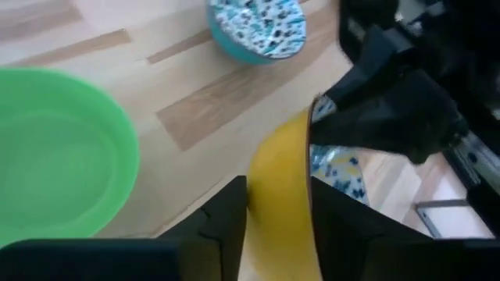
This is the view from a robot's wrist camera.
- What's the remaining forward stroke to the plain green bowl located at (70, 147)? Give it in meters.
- 0.090 m
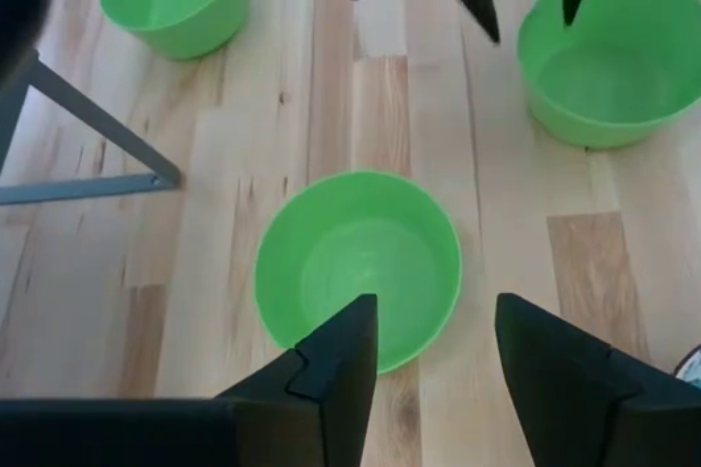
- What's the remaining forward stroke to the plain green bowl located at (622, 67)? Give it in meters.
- 0.234 m
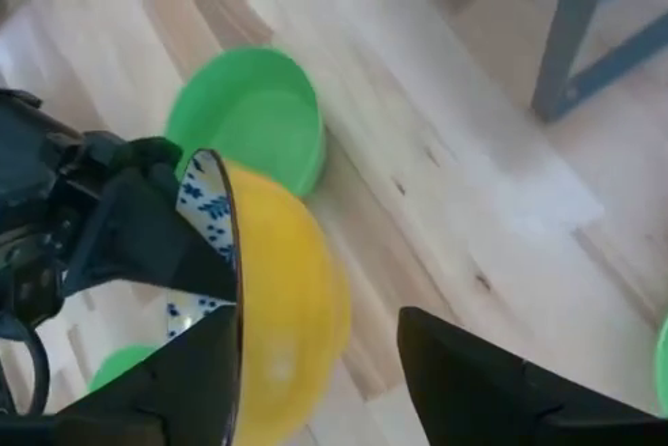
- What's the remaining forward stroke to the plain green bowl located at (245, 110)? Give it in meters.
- 0.255 m
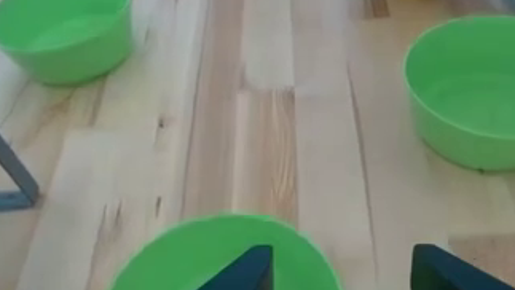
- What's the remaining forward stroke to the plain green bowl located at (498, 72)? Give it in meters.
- 0.294 m
